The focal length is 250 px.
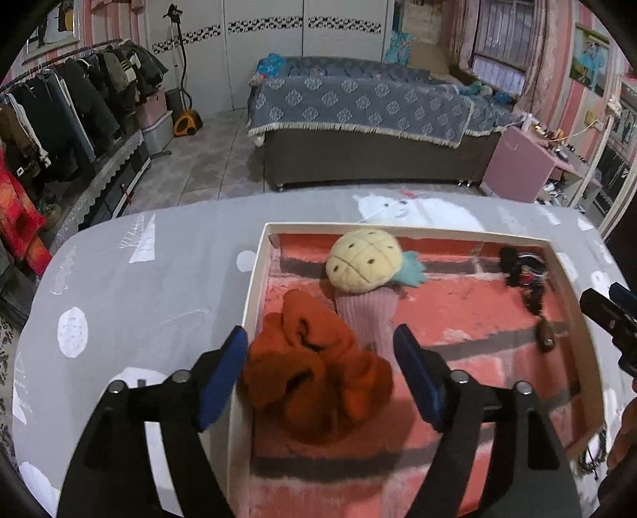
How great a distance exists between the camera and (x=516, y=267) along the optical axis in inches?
7.40

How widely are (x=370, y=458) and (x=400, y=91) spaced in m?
1.435

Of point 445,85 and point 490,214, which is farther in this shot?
point 445,85

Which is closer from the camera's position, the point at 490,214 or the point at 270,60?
the point at 490,214

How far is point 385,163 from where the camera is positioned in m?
1.396

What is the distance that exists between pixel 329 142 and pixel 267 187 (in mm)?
521

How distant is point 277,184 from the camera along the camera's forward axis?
4.742ft

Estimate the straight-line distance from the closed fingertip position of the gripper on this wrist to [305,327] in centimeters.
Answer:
1.3

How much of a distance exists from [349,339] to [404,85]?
1.400 meters

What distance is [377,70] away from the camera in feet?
7.002

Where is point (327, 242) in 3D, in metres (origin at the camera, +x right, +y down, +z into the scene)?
(0.007, -0.016, 0.211)

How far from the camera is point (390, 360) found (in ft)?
0.494

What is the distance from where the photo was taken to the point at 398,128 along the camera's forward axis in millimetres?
1202

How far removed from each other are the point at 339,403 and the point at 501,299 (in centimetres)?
18.6

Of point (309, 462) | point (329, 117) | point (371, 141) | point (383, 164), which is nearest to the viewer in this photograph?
point (309, 462)

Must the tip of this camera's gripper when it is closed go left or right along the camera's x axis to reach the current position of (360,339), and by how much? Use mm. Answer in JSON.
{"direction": "right", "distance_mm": 27}

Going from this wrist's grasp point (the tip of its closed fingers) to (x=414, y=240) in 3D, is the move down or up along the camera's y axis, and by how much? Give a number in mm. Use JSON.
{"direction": "up", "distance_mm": 54}

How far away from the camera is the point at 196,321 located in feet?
0.568

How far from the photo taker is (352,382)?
0.124 m

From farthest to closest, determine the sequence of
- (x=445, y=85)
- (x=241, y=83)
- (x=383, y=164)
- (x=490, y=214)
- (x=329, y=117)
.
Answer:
(x=241, y=83)
(x=445, y=85)
(x=383, y=164)
(x=329, y=117)
(x=490, y=214)

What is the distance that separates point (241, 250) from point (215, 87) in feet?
10.582

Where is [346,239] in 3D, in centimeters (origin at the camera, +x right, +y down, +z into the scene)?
(2.1, -1.6, 18.0)

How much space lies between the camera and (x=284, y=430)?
0.426 ft

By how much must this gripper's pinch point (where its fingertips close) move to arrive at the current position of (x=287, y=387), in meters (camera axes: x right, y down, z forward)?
(-0.014, 0.024, -0.027)

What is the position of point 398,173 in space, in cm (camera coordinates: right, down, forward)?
(52.4, -57.2, 147.9)

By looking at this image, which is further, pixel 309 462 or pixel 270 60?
pixel 270 60
